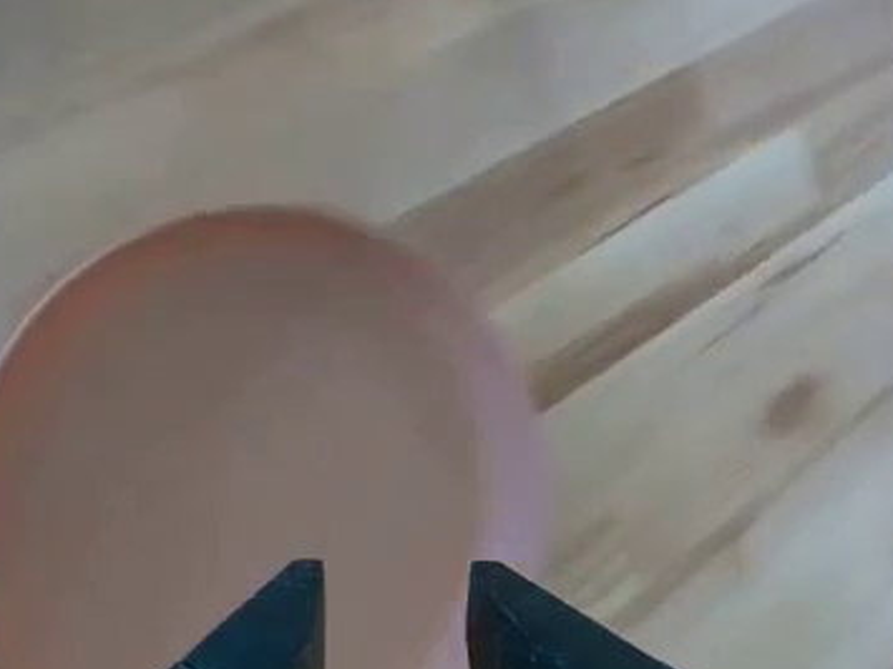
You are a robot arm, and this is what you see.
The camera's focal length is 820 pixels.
<question>So if I just push forward from here, do I pass within 0.6 in of the pale peach-topped plate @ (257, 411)?</question>
<answer>No.</answer>
<question>Forward distance along the approach axis, fingertips to the pale peach-topped plate? Tell me briefly.</question>
<answer>Estimated 6.0 in.</answer>
